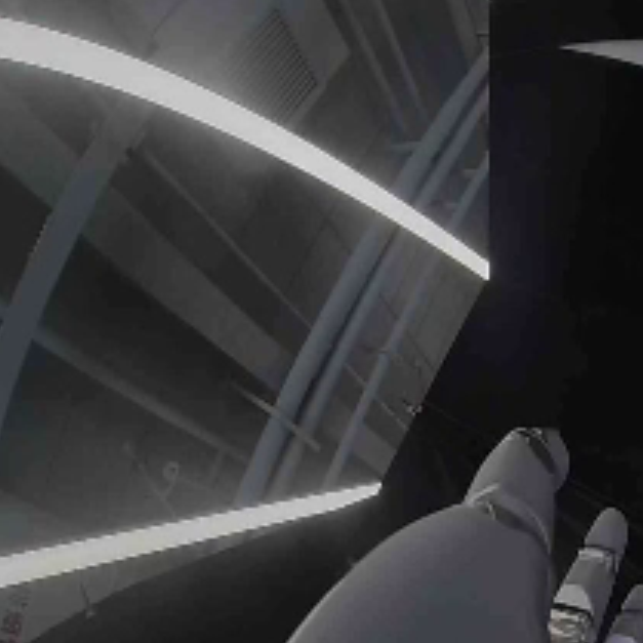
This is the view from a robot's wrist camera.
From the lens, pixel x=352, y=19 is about 2.74m away.
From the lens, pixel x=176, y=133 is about 2.29m away.
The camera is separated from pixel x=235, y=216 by 2.53m.
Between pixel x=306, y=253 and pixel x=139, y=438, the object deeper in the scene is pixel x=306, y=253.
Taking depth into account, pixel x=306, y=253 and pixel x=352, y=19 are 1.31m apart.
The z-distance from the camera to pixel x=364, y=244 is 2.81m.
